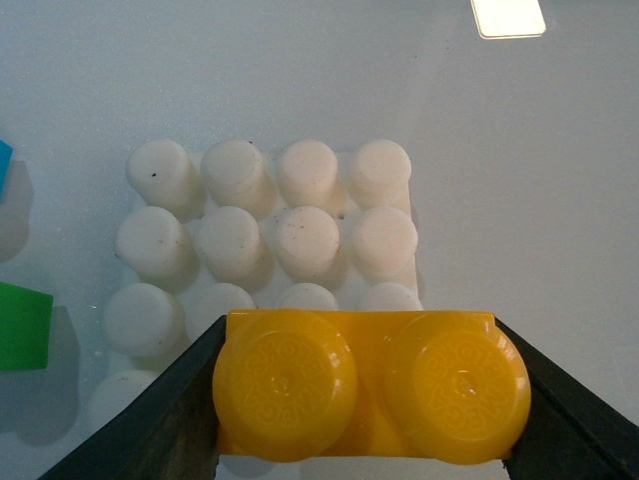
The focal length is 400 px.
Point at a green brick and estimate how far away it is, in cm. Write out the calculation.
Pixel: (22, 326)
Edge pixels: (26, 288), (26, 370)
Span in the image = 370 - 288 = 82 px
Real span ≈ 3.1 cm
Depth = focal length · real span / span in the image = 400 · 3.1 / 82 = 15.1 cm
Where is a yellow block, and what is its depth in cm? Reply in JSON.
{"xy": [369, 385], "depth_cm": 8.0}
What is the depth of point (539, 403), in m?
0.075
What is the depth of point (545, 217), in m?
0.187
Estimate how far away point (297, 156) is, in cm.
16.4
